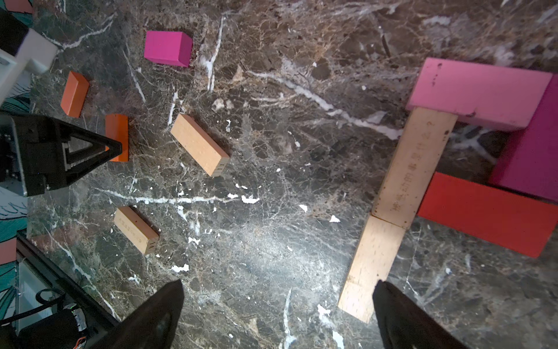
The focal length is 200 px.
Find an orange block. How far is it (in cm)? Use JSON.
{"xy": [76, 89], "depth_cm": 30.6}
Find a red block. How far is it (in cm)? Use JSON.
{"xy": [506, 218], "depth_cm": 11.4}
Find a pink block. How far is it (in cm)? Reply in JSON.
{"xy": [493, 96], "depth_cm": 11.5}
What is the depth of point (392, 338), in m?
0.082
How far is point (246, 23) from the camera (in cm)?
19.5
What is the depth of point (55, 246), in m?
0.391
